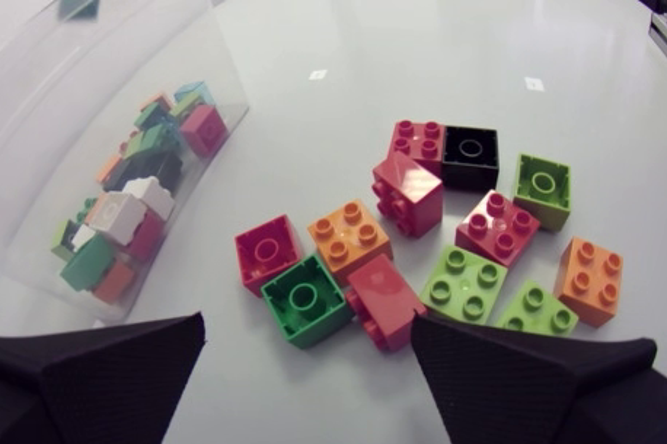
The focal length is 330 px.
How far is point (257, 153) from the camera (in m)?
0.25
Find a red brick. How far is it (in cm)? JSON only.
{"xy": [386, 304], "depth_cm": 12.4}
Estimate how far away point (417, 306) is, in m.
0.12
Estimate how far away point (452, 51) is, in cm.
24.8
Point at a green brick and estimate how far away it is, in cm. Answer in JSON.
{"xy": [303, 300], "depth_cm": 15.3}
